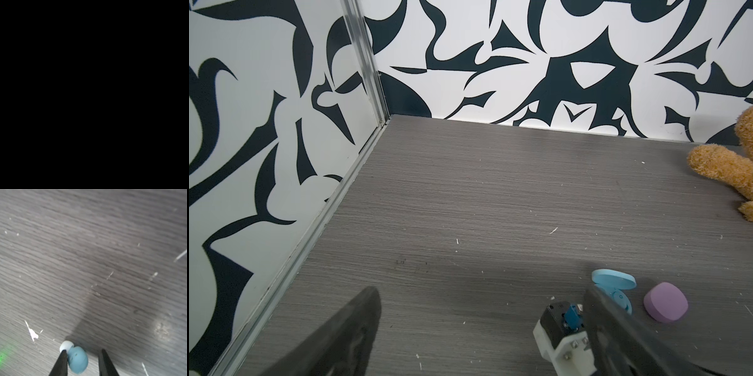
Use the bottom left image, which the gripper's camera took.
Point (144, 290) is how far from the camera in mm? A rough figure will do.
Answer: It's about 76 mm away.
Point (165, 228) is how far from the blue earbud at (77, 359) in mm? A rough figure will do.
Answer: It's about 95 mm.
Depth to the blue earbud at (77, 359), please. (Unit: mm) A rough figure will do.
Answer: Approximately 86 mm.
